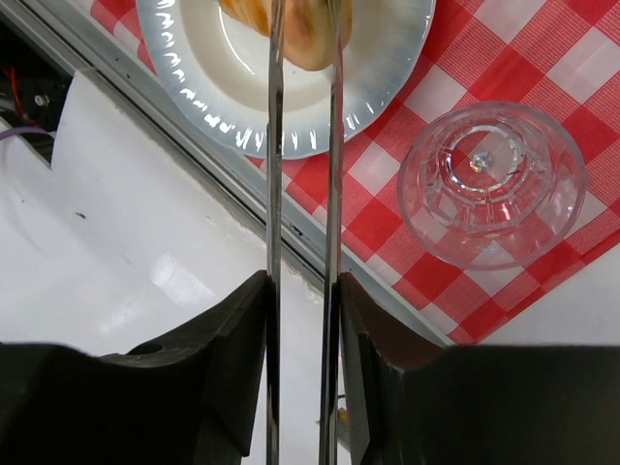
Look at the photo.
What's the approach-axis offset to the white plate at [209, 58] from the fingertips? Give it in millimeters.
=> About 193mm
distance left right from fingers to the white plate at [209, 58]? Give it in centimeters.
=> Left: 7.6cm
